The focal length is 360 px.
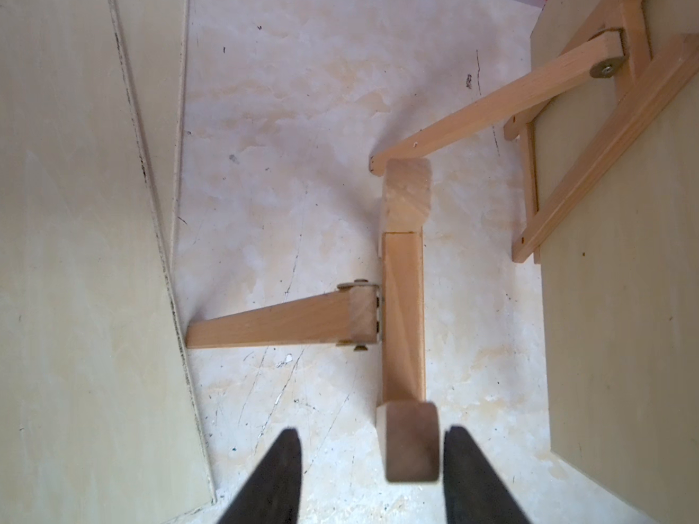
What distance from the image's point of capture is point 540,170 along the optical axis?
14.97 inches

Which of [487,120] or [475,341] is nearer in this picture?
[487,120]

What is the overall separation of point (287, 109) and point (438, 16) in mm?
256

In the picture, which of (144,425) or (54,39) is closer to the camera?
(144,425)

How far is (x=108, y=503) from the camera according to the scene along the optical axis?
0.277 meters

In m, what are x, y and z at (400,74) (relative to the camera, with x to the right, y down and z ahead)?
(0.063, -0.214, 0.423)

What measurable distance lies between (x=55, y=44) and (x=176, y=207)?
167 millimetres

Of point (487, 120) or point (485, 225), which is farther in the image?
point (485, 225)

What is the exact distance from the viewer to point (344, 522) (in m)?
0.324

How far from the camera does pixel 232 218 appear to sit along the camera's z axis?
1.117ft

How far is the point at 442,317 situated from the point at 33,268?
1.177 ft

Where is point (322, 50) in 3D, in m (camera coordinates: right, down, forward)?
(-0.029, -0.225, 0.398)

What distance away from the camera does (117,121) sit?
322mm

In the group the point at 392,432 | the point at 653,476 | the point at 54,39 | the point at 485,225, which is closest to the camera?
the point at 392,432

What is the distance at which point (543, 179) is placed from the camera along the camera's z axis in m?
0.367

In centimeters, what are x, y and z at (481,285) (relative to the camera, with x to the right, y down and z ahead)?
(15.3, 2.4, 40.3)

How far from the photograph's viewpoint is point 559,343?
324 millimetres

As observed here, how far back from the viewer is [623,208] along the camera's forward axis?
0.780 feet

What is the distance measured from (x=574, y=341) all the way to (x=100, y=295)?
0.391 meters

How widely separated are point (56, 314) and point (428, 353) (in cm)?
32.0

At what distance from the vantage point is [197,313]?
31.9cm

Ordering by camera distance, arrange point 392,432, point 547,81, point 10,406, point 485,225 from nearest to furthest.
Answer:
point 392,432, point 547,81, point 10,406, point 485,225

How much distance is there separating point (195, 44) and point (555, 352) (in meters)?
0.452
